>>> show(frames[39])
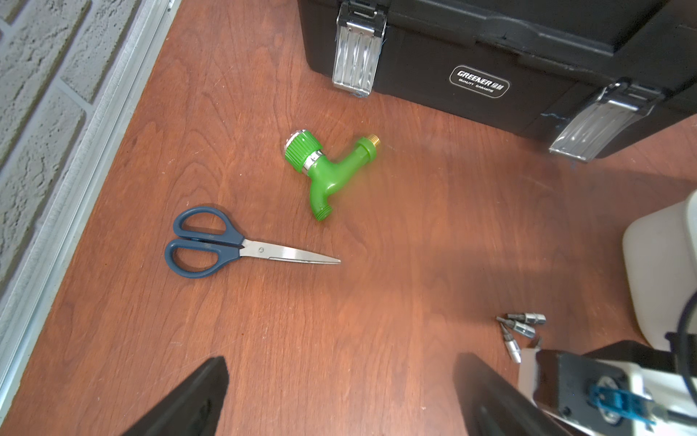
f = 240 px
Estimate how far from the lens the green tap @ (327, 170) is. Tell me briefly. It's 0.250m away.
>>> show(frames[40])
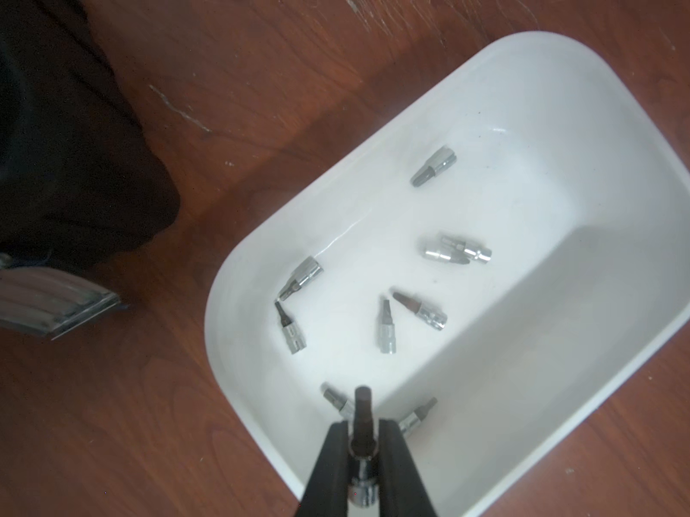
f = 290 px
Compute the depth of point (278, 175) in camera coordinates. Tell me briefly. I'd say 0.213m.
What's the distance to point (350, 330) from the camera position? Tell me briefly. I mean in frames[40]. Roughly 0.201m.
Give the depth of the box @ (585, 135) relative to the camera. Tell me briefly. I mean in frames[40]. I'd say 0.184m.
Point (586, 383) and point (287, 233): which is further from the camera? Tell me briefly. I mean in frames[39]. Point (287, 233) sits farther back.
